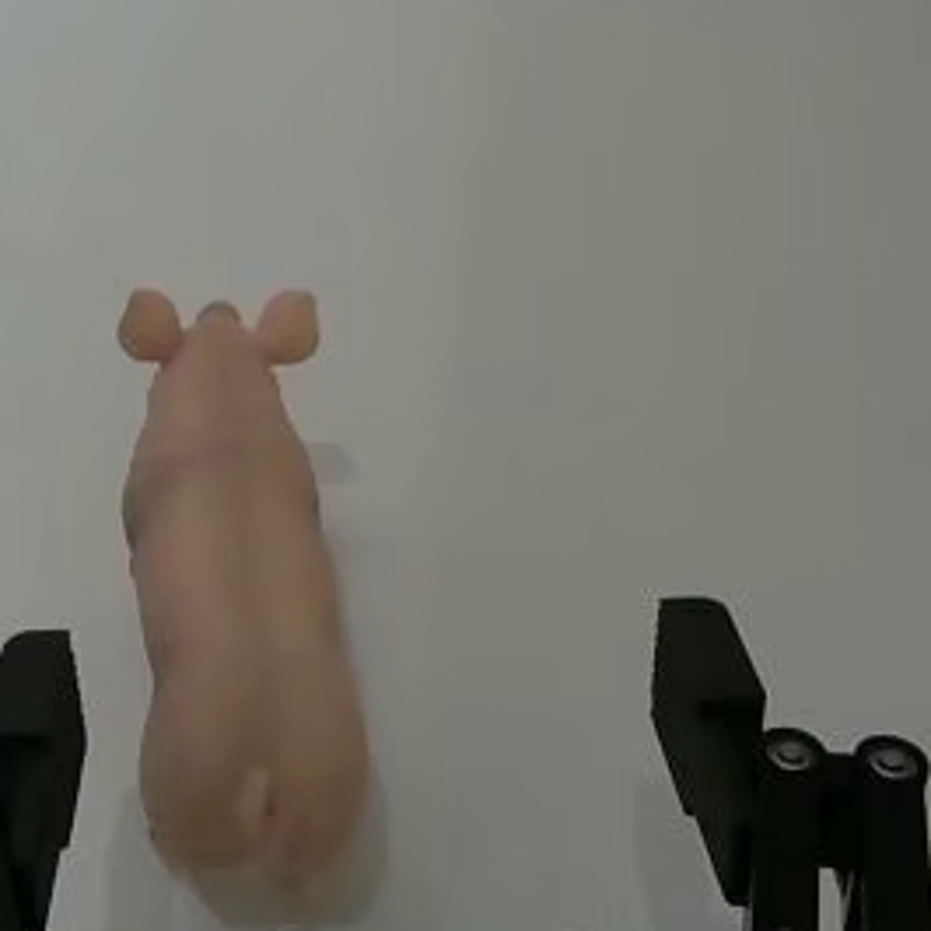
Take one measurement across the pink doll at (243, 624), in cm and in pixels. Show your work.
Actual size ≈ 9.1 cm
Opposite edges: (220, 303), (264, 893)
Size in pixels = √((264 − 220)² + (893 − 303)²) = 592 px
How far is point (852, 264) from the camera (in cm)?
29.2
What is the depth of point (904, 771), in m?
0.145
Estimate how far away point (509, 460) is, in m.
0.255
